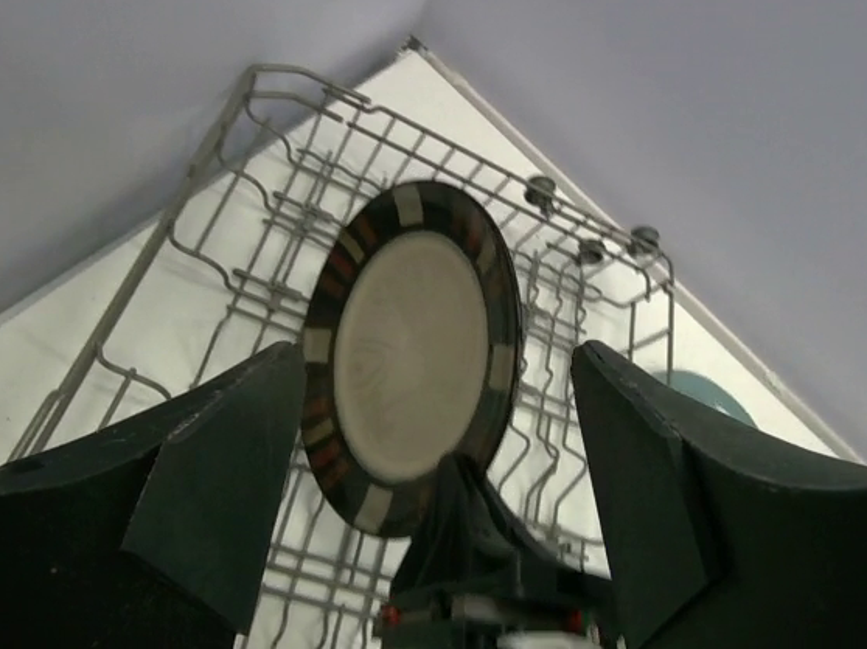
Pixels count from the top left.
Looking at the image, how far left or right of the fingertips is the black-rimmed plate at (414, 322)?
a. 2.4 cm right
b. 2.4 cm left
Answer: b
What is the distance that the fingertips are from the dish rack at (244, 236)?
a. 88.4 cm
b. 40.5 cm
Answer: b
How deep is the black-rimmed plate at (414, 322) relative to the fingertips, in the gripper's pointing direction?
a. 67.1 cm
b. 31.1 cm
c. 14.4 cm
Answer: c
